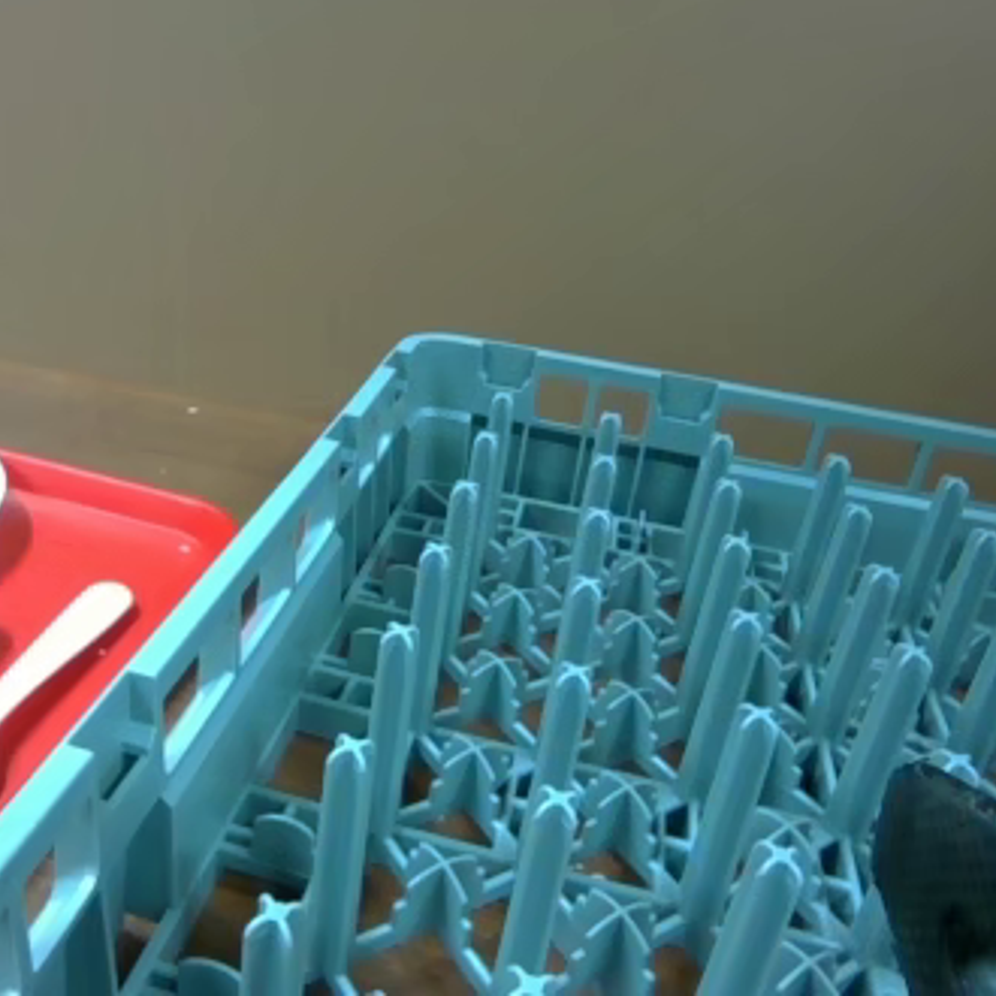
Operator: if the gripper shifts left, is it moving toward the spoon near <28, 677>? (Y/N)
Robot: Y.
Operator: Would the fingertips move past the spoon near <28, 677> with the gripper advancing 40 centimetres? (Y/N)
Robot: Y.
